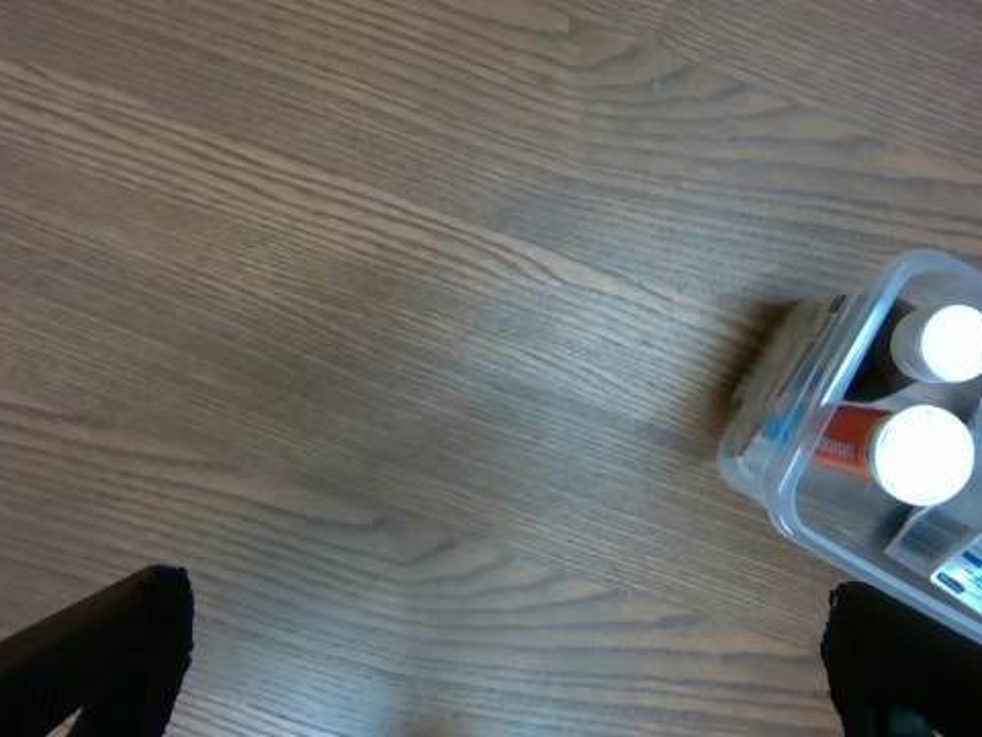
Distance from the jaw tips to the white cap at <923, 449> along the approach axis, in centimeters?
~11.8 centimeters
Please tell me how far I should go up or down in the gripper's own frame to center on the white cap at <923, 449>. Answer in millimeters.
down by 50 millimeters
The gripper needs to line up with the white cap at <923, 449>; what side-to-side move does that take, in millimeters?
right by 141 millimeters
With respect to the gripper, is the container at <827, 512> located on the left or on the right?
right
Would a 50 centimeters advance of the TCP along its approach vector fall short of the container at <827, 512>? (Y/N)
N
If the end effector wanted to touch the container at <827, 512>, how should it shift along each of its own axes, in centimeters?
right by 17.8 centimeters; down by 16.0 centimeters; forward by 22.4 centimeters
